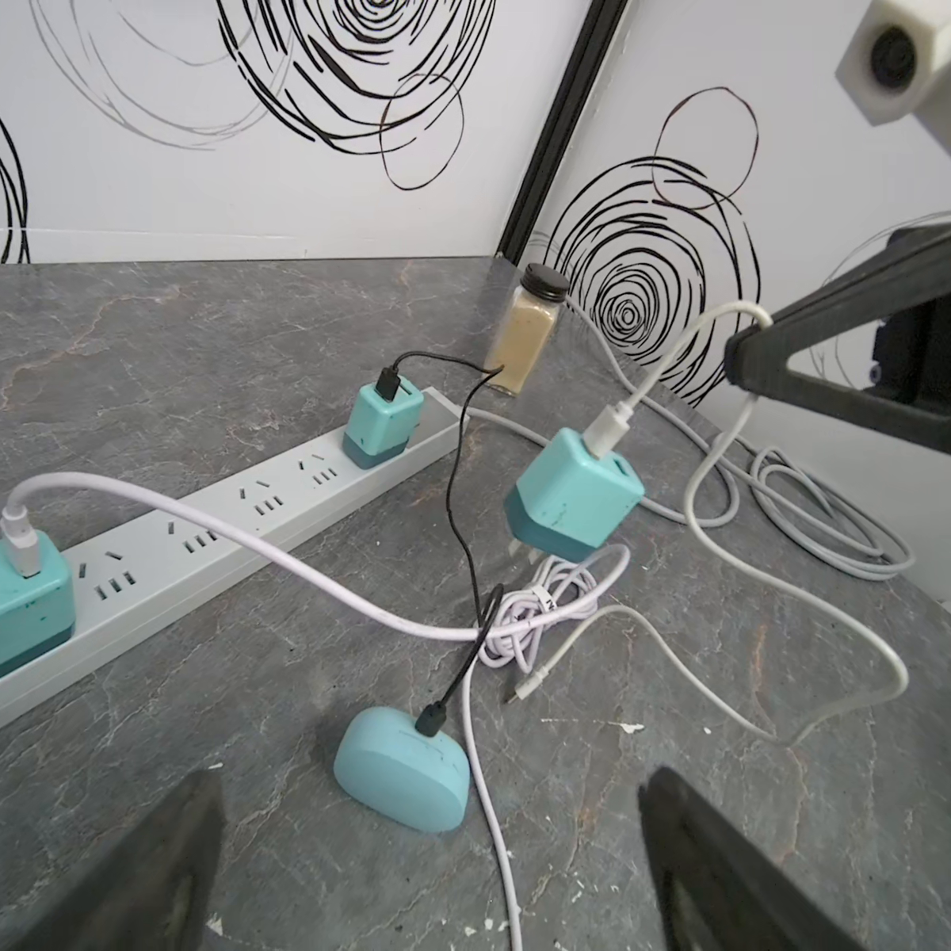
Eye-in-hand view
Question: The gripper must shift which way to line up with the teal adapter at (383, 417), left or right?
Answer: I'm going with left.

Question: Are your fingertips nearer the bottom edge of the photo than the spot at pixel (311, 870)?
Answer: No.

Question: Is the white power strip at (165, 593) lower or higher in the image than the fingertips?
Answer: In the image, the white power strip at (165, 593) appears higher than the fingertips.

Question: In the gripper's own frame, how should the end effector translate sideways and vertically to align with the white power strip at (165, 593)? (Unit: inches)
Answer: You'd move 4.8 in left and 2.6 in down.

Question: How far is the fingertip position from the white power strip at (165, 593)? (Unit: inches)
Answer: It's 7.6 in.

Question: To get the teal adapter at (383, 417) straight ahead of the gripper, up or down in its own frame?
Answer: The gripper should go down.

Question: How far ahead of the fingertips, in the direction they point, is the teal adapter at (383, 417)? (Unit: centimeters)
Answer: About 23.2 cm.

